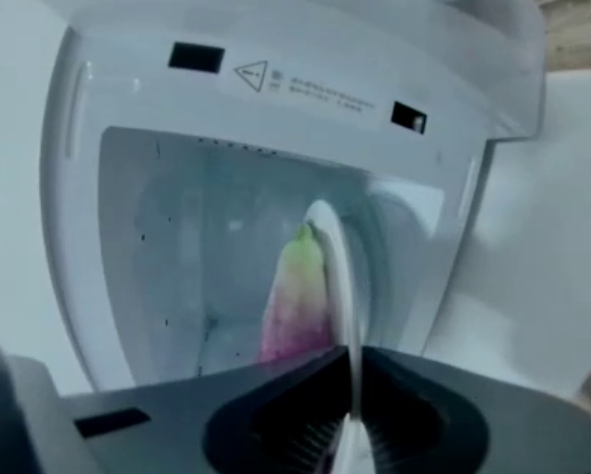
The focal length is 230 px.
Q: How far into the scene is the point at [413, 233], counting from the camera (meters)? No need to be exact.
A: 0.15 meters
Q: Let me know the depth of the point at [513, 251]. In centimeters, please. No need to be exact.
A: 10 centimeters
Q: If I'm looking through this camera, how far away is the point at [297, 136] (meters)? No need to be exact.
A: 0.10 meters
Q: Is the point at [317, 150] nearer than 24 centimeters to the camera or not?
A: yes
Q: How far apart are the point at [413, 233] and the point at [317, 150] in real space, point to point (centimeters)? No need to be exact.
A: 10 centimeters
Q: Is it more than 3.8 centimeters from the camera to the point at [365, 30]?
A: yes
